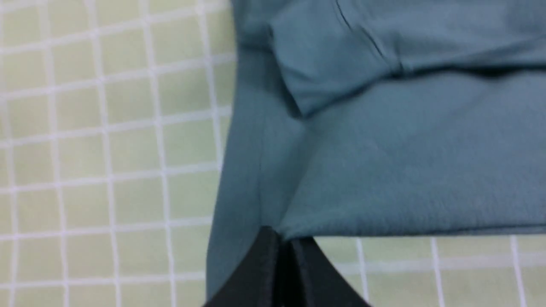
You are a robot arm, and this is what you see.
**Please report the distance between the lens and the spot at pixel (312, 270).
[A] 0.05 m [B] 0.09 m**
[B]

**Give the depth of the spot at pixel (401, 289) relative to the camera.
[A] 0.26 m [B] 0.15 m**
[A]

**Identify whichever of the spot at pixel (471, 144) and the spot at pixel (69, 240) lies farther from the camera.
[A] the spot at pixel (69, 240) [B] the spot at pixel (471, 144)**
[A]

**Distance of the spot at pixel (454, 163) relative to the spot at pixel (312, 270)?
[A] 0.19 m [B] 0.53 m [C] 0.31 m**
[A]

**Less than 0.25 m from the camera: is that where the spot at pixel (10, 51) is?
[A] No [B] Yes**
[A]

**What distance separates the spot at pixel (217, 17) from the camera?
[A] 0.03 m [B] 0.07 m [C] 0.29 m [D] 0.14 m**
[C]

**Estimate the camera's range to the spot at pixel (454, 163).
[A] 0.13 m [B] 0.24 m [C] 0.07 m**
[B]

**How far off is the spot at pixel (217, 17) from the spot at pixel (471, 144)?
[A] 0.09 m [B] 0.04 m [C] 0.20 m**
[C]

